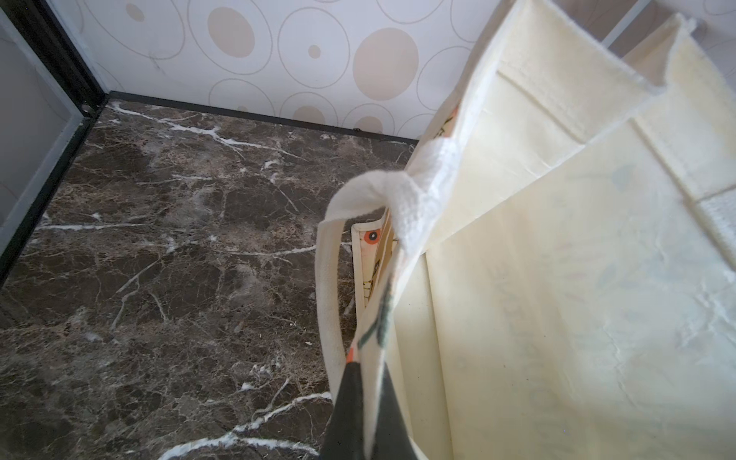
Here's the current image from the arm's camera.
Measured from the camera, is point (649, 134) farther than point (264, 133)? (yes/no) No
How far from the camera would you say point (204, 20) is (millimetres)? Leave out the unit. 336
From the camera, how far is point (294, 65) (millimetres)? Leave out the unit. 393
In this picture, how far from the camera is point (256, 151) (millimetres)? Leave out the unit. 389
I want to know how far point (649, 134) is from point (204, 20). (Unit: millimetres) Leave out the unit. 461
I need the actual distance from point (256, 151) to point (582, 259), not the on-screen one. (Unit: millimetres) Leave out the unit. 403
Is it point (385, 433) or point (582, 259) that's farther from the camera? point (582, 259)
How much distance lies between point (385, 433) and point (264, 133), point to point (millimetres)? Leave out the unit. 428
